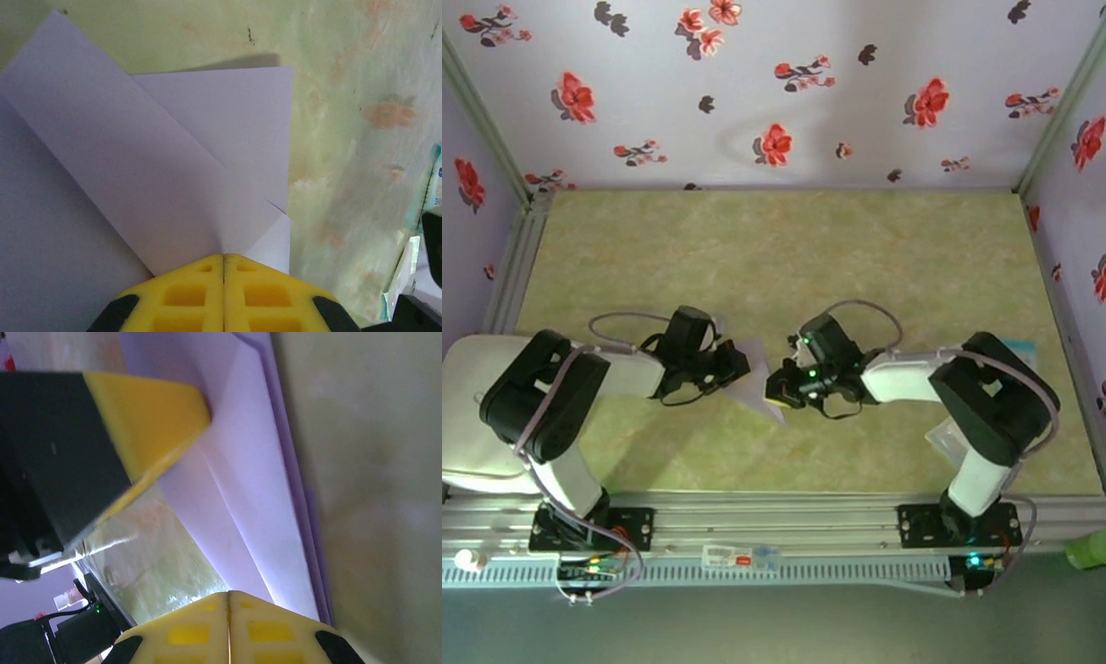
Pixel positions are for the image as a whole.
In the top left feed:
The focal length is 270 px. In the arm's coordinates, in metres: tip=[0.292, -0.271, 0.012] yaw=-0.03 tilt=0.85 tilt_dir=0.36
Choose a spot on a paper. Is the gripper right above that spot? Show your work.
Paper: at (138, 166)
Spot straight below the gripper: (223, 250)
Gap right in the picture ≈ -0.030 m
Gap up in the picture ≈ 0.035 m
Picture right, in the arm's axes = (cos(yaw), sin(yaw)) = (cos(-0.03), sin(-0.03)) = (1.000, -0.030)
Picture up, in the arm's axes = (-sin(yaw), cos(yaw)) = (0.030, 1.000)
Move = gap right × picture right + gap up × picture up = -0.030 × (1.000, -0.030) + 0.035 × (0.030, 1.000) = (-0.029, 0.036) m
Target = tip + move = (0.292, -0.271) + (-0.029, 0.036) = (0.263, -0.235) m
Distance to move = √((-0.029)² + 0.036²) = 0.046 m
Lined up (within 0.02 m)? 0.046 ≥ 0.02, so no
